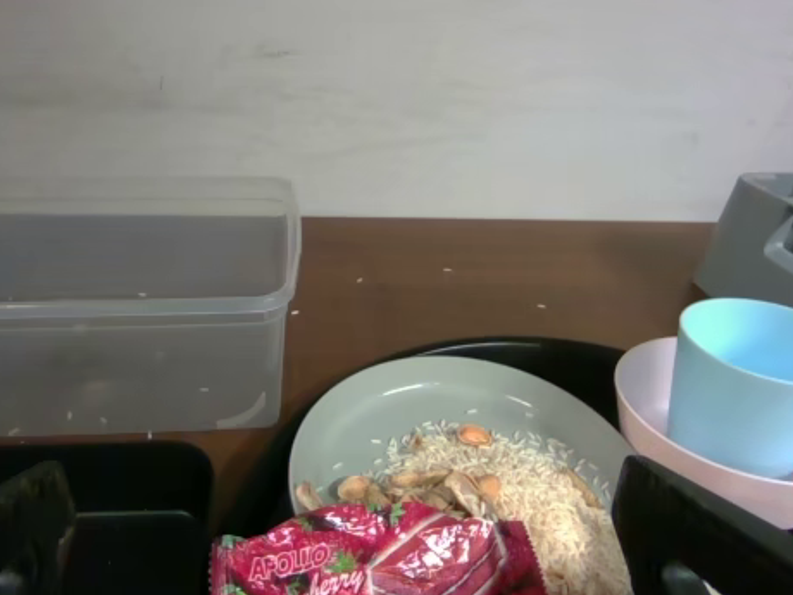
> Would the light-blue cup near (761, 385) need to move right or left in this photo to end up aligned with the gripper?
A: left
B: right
A
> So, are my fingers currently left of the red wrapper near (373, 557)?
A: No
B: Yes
B
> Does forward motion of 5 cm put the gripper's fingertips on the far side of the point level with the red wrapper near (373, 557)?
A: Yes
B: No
B
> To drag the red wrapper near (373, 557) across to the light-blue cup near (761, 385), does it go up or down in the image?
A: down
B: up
B
